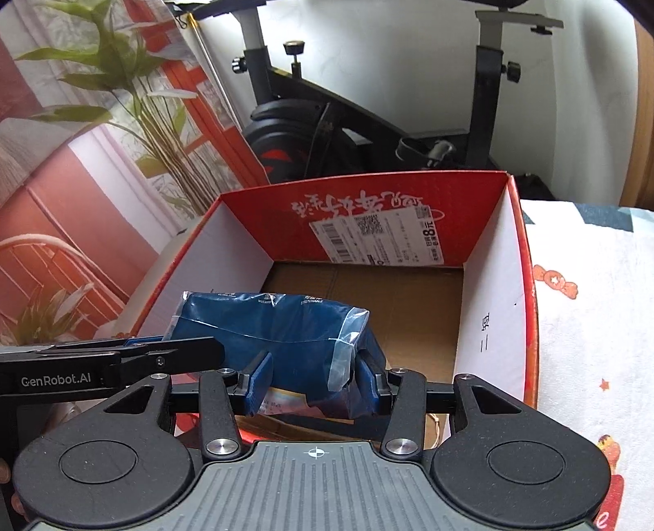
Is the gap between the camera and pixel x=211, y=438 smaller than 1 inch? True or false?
False
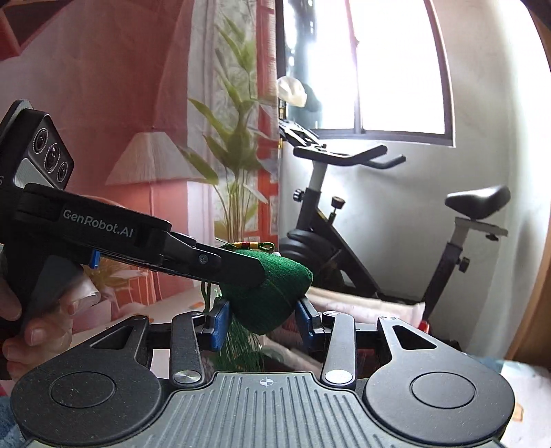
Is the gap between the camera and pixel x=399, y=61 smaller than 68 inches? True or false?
True
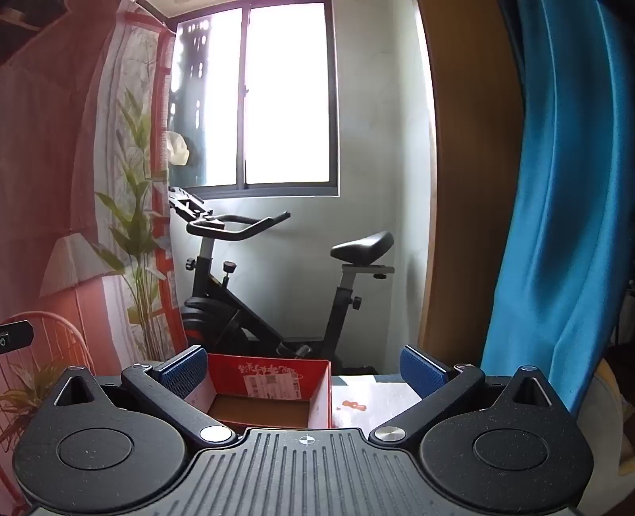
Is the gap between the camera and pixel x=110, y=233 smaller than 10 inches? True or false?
False
